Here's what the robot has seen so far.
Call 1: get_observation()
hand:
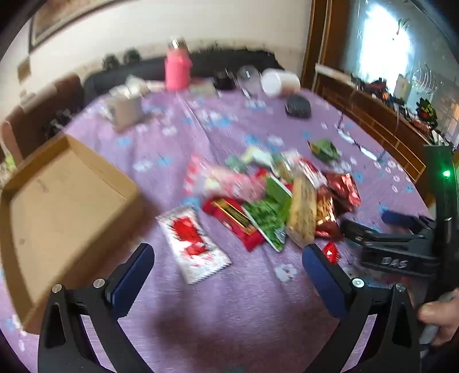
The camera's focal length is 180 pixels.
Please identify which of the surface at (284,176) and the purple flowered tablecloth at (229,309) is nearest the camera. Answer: purple flowered tablecloth at (229,309)
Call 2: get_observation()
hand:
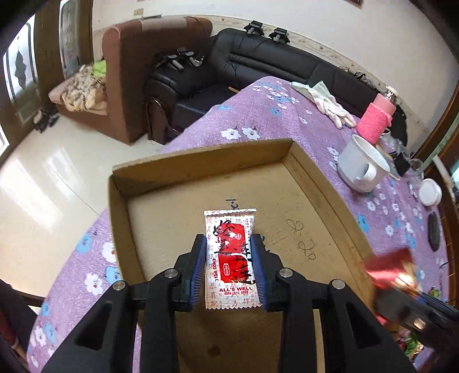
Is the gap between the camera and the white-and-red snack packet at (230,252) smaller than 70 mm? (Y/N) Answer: N
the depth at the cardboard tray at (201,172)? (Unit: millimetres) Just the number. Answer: 170
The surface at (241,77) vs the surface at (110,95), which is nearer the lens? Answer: surface at (110,95)
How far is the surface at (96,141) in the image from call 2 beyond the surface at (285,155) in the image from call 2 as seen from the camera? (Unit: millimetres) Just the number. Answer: 956
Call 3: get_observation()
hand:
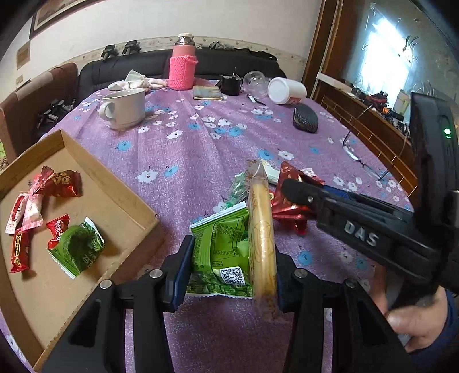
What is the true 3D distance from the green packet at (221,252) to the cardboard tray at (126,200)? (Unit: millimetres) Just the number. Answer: 112
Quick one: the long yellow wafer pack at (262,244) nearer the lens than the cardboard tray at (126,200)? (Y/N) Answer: Y
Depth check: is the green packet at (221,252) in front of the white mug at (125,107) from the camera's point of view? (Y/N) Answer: Y
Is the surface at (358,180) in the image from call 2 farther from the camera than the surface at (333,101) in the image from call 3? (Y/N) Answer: N
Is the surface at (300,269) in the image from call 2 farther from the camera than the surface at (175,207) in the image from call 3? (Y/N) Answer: N
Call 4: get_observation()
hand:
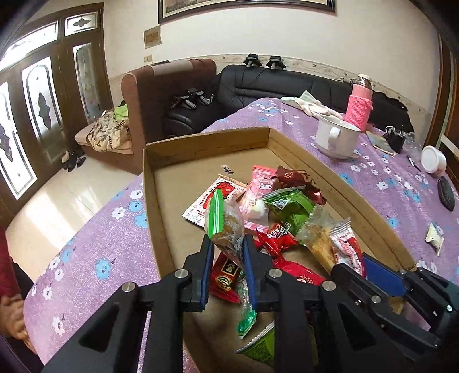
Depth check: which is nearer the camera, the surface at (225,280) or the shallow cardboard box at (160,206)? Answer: surface at (225,280)
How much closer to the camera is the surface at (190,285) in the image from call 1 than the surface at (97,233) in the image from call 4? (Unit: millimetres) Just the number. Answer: 28
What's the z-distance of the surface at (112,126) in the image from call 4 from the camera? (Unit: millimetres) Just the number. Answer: 1420
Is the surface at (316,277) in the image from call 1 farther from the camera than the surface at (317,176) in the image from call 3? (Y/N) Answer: N
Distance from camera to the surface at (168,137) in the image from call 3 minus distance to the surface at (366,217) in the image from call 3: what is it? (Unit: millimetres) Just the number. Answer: 199
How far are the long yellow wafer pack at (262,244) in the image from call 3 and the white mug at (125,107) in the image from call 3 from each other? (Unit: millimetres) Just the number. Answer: 297
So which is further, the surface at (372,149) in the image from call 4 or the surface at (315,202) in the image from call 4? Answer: surface at (372,149) in the image from call 4
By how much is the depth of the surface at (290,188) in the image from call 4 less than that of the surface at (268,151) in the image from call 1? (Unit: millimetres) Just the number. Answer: 97
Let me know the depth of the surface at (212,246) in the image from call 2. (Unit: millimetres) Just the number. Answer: 115
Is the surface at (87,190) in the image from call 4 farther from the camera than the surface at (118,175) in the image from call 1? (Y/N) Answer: Y
